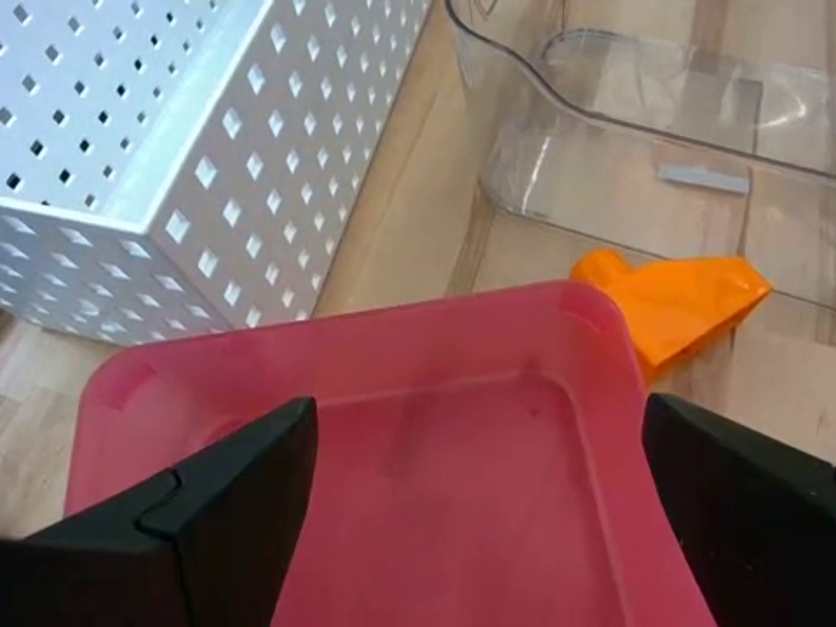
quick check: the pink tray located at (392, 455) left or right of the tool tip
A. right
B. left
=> B
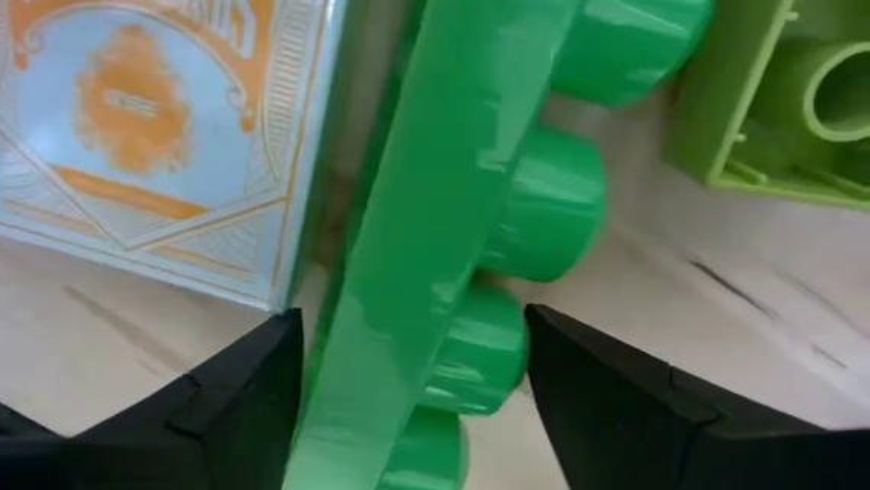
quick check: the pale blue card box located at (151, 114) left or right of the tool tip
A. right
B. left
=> B
